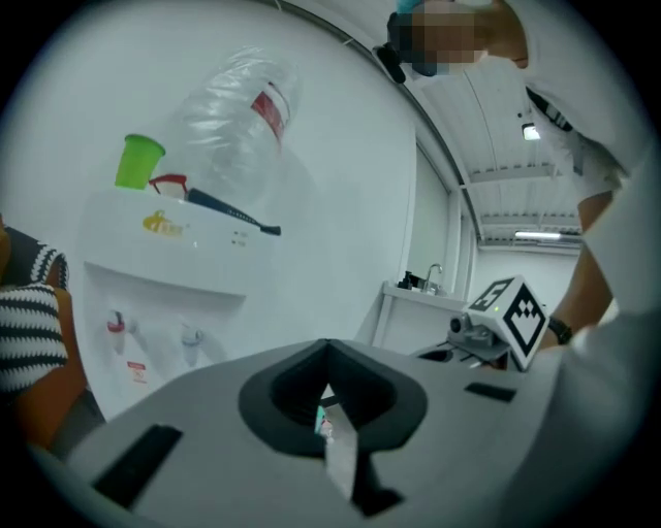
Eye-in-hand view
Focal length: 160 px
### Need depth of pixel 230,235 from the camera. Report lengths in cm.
19

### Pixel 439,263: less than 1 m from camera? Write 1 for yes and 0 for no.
0

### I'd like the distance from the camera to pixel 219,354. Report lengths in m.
0.21

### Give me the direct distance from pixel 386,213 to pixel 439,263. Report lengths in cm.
173

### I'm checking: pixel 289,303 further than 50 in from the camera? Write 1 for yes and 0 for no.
0

